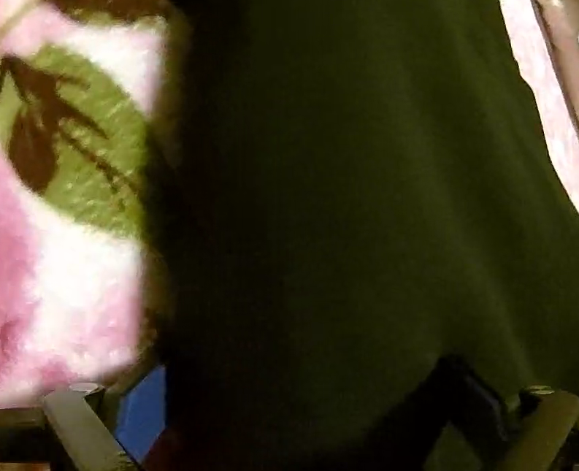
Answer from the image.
From the point at (31, 96), how far is the point at (143, 54)?
a) 1.4 cm b) 3.8 cm c) 2.3 cm
b) 3.8 cm
Please report the distance between the lens and the point at (19, 288).
a) 20.1 cm b) 11.0 cm
b) 11.0 cm
How far apart, point to point, are the point at (101, 411) and the point at (109, 131)?
a) 7.4 cm b) 4.2 cm
a) 7.4 cm
Need depth of the point at (31, 96) from the camera.
a) 17.6 cm b) 11.6 cm
b) 11.6 cm
Is the separation between the point at (143, 54) and the camera under 9 cm?
a) No b) Yes
a) No
Compare the depth of the point at (12, 161) and the point at (101, 411); which is closer to the camera?
a) the point at (12, 161) b) the point at (101, 411)
b) the point at (101, 411)
Need depth of the point at (109, 131) from the camera.
a) 13.3 cm b) 20.9 cm
a) 13.3 cm
